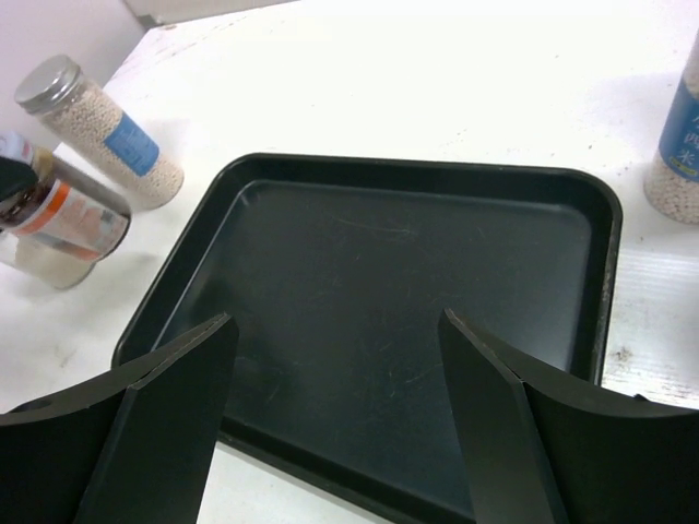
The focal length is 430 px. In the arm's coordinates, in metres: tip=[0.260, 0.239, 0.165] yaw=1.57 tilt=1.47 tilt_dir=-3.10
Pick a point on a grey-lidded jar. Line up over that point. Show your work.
Grey-lidded jar: at (55, 93)
Where the gripper would land: (426, 420)
Offset right in the image ≈ -0.248 m
Offset up in the image ≈ 0.245 m
Image right, in the arm's axes = (cos(yaw), sin(yaw)) = (cos(1.57), sin(1.57)) = (0.001, 1.000)
Image up, in the arm's axes = (-sin(yaw), cos(yaw)) = (-1.000, 0.001)
Move = offset right * image right + offset up * image up = -0.248 * (0.001, 1.000) + 0.245 * (-1.000, 0.001) = (-0.245, -0.248) m
Target = tip + move = (0.260, 0.239) + (-0.245, -0.248) = (0.015, -0.009) m
Length of the move = sqrt((-0.245)^2 + (-0.248)^2) = 0.349 m
Already lined up (within 0.02 m)? 0.349 >= 0.02, so no
